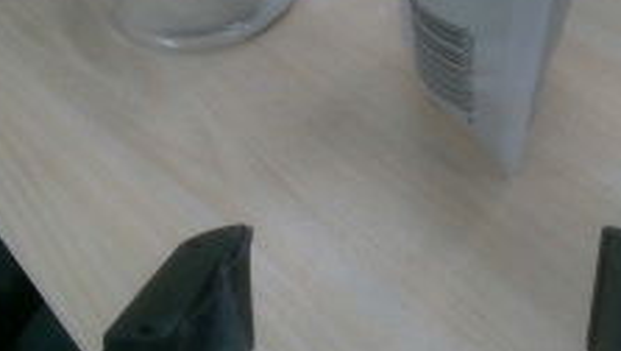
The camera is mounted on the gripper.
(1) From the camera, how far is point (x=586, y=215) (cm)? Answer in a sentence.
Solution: In this image, the depth of point (x=586, y=215) is roughly 16.7 centimetres.
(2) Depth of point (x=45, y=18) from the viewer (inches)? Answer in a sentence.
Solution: Point (x=45, y=18) has a depth from the camera of 10.2 inches.
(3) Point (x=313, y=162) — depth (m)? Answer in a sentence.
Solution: The z-distance from the camera to point (x=313, y=162) is 0.192 metres.
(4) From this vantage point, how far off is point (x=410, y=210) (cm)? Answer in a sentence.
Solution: Looking through the camera, point (x=410, y=210) is about 17.5 centimetres away.
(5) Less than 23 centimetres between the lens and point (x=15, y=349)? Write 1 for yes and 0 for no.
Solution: 0
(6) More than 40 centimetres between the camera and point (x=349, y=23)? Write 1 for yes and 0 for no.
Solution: 0
